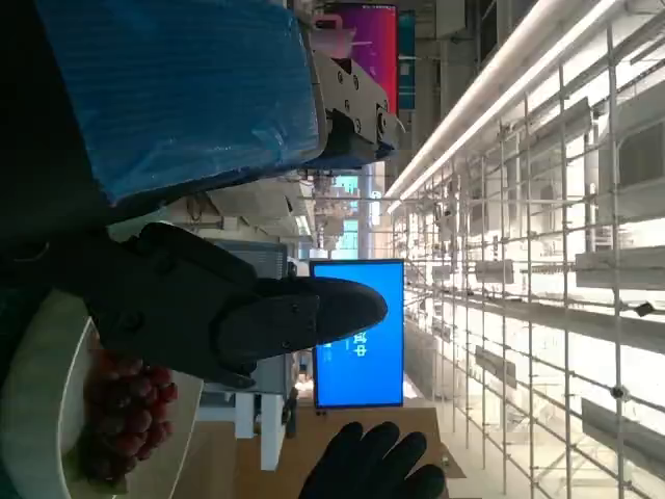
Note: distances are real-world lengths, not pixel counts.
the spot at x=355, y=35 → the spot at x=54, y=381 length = 1.814 m
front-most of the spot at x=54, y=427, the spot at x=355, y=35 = the spot at x=54, y=427
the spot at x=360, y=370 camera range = 1.477 m
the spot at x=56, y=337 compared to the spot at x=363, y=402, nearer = the spot at x=56, y=337
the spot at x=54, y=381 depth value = 0.207 m
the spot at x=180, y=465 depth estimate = 0.385 m
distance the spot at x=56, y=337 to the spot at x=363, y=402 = 1.368 m
